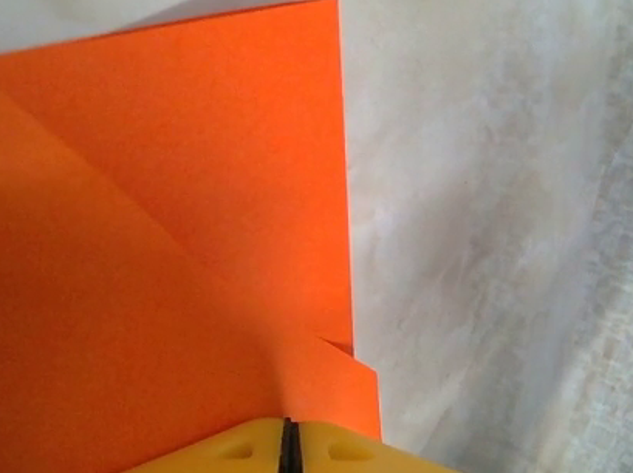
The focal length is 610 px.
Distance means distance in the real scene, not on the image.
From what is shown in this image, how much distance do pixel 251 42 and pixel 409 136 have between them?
0.05m

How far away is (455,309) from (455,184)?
3.2 cm

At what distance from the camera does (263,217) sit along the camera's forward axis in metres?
0.09

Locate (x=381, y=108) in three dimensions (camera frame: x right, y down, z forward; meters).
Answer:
(0.011, -0.022, 0.105)

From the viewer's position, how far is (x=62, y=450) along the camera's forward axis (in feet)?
0.22

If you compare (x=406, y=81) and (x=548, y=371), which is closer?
(x=406, y=81)

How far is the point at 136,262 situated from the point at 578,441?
0.27 metres

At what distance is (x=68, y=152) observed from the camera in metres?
0.06

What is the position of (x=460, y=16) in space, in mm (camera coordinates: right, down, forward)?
(28, -43, 121)

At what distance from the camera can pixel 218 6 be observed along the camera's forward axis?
0.07m

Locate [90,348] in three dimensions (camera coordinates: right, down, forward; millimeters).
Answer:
(-25, 13, 67)

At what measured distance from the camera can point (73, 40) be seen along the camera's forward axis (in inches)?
2.34

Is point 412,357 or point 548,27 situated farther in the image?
point 548,27

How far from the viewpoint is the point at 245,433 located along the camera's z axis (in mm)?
83

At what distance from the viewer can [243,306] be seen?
0.277ft

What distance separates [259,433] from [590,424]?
0.866 feet

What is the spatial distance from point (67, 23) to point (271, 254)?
0.136 ft

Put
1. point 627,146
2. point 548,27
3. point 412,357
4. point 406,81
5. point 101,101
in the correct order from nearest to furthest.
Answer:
1. point 101,101
2. point 406,81
3. point 412,357
4. point 548,27
5. point 627,146

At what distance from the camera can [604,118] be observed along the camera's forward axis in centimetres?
21.4

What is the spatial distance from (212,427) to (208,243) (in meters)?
0.03

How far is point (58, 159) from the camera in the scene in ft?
0.20

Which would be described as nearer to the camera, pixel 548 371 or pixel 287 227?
pixel 287 227

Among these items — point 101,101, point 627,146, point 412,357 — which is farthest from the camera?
point 627,146
